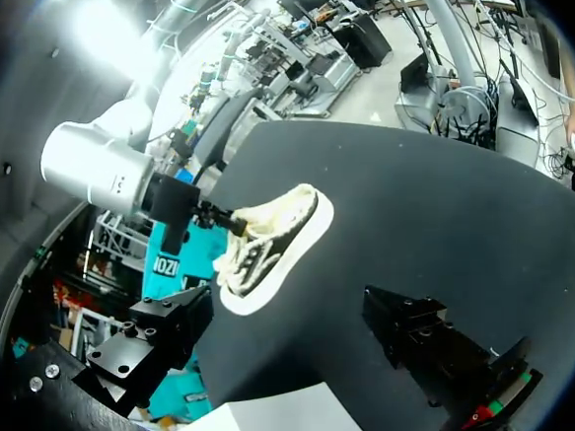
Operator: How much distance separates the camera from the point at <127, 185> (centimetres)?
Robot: 20.6cm
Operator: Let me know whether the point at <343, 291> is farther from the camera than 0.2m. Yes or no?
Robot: yes
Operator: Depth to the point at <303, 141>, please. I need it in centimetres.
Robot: 47.6cm
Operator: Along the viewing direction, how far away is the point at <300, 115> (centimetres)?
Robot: 215.3cm
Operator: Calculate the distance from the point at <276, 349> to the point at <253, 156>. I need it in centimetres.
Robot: 56.2cm
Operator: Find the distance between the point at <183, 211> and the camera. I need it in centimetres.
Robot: 26.3cm
